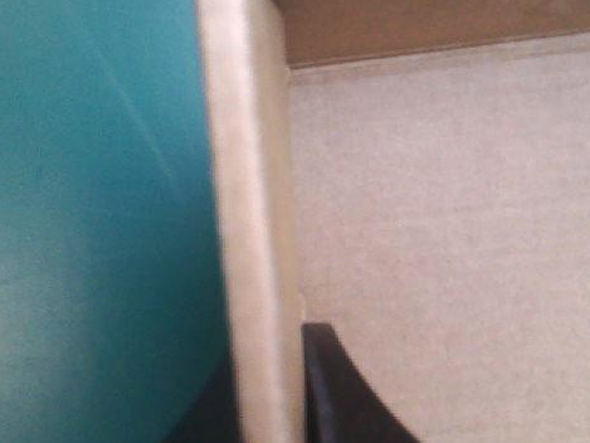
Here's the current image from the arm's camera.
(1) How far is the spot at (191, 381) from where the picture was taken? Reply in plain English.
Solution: Maybe 195mm.
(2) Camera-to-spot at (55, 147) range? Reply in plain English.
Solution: The spot at (55, 147) sits about 189mm away.
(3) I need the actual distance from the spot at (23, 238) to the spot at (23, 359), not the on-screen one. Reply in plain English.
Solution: Somewhere around 38mm.
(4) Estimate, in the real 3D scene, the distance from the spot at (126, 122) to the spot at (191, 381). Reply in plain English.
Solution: I'd say 83mm.
